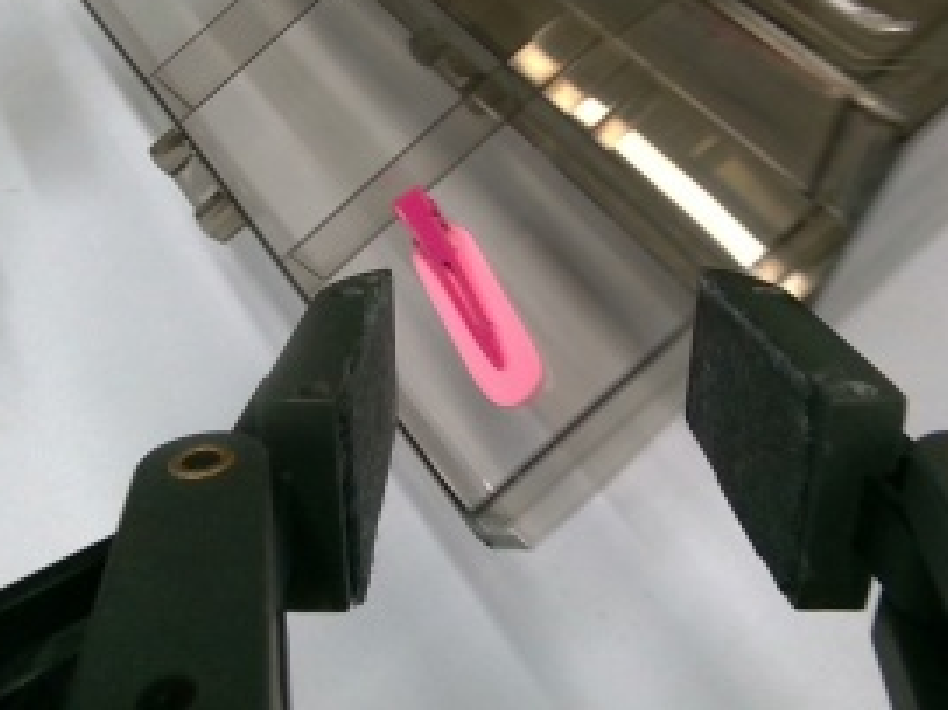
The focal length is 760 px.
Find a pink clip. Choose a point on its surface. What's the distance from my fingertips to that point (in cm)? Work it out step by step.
Where the fingertips would meet: at (545, 334), depth: about 11.2 cm
Pink clip: at (494, 348), depth: about 15.9 cm
Ahead = object depth - fingertip depth = 15.9 - 11.2 = 4.7 cm
Right of the fingertips: about -0.7 cm
Down from the fingertips: about 0.6 cm
Total distance = sqrt(ahead^2 + right^2 + down^2) = sqrt(4.7^2 + (-0.7)^2 + 0.6^2) = 4.8 cm
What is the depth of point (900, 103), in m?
0.093
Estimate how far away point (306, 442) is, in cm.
7.1
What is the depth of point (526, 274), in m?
0.205
